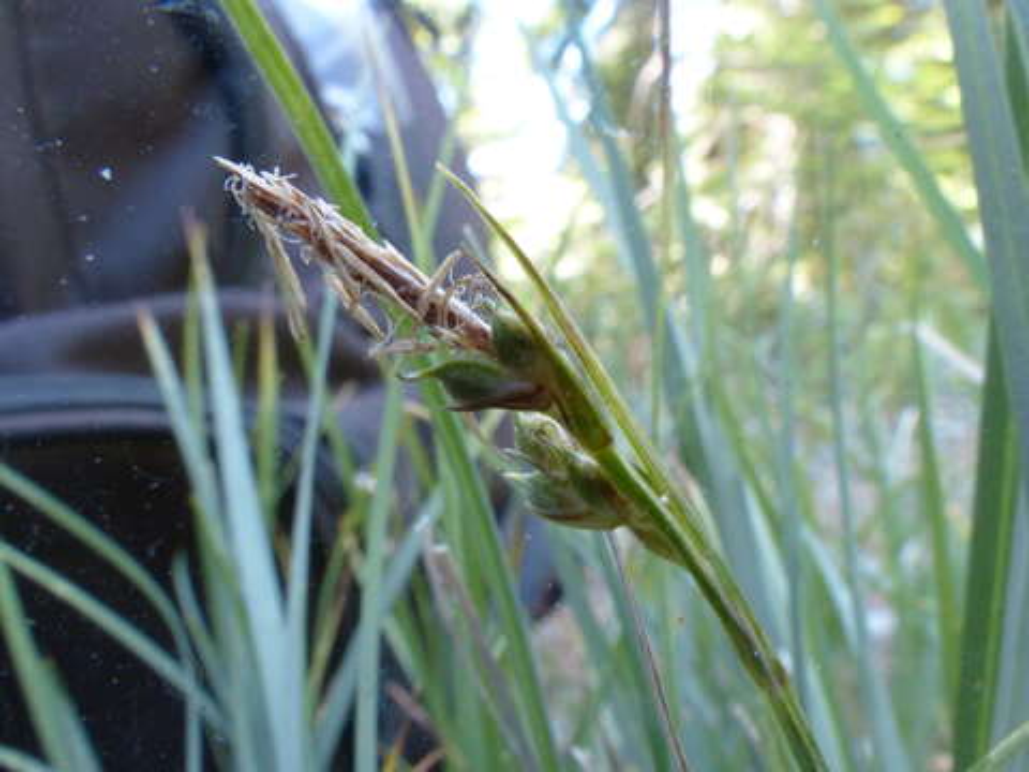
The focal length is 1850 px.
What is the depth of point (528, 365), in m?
0.068
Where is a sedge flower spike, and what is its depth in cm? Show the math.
Location: (461, 339)
Endpoints: (217, 159), (672, 554)
Span in pixels = sqrt((672 - 217)**2 + (554 - 159)**2) = 603 px
Real span ~ 2.3 cm
Depth = focal length * real span / span in pixels = 1850 * 2.3 / 603 = 7.1 cm
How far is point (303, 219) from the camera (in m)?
0.072
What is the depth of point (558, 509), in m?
0.071
